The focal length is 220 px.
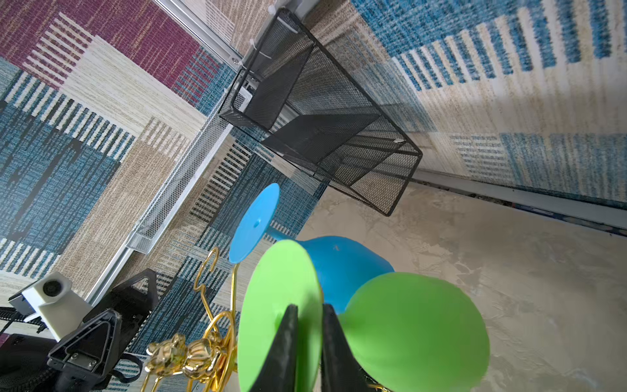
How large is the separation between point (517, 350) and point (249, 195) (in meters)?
0.65

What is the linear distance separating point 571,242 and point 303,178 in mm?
615

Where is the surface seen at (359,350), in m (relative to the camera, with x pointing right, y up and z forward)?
(0.031, -0.092, 0.138)

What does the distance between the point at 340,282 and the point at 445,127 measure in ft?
0.92

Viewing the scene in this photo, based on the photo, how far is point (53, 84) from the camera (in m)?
0.47

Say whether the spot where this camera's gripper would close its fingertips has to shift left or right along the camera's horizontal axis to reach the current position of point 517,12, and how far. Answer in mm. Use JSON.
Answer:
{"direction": "right", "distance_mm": 166}

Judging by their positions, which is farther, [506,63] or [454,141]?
[454,141]

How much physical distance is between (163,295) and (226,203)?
1.048 feet

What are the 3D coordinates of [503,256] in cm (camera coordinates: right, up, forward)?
(26.7, -8.2, 30.5)

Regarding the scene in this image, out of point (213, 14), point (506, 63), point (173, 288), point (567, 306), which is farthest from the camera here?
point (173, 288)

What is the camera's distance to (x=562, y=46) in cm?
17.7

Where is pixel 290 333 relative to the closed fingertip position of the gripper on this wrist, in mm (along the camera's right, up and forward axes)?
(-6, 6, -19)

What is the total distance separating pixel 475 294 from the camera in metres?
0.31

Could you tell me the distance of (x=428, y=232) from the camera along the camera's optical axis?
0.40 meters

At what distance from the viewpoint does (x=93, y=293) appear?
57.2 centimetres

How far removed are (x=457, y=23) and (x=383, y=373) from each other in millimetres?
280

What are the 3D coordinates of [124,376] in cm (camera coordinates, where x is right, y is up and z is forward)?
(-30.9, -28.5, 36.6)

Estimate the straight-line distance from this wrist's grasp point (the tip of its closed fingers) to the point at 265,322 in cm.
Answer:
3.3

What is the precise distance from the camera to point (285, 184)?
29.35 inches

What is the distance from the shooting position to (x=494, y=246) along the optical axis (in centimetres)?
31.7

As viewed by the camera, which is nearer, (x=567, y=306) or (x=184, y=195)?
(x=567, y=306)

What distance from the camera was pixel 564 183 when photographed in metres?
0.29

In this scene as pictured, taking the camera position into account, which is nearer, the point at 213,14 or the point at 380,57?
the point at 380,57

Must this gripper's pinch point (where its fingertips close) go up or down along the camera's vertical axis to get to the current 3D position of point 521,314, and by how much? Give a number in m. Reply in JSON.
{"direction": "down", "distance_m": 0.086}

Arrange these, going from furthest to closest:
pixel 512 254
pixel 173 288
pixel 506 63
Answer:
pixel 173 288
pixel 512 254
pixel 506 63

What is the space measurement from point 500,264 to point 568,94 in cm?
20.4

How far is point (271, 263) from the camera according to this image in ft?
0.41
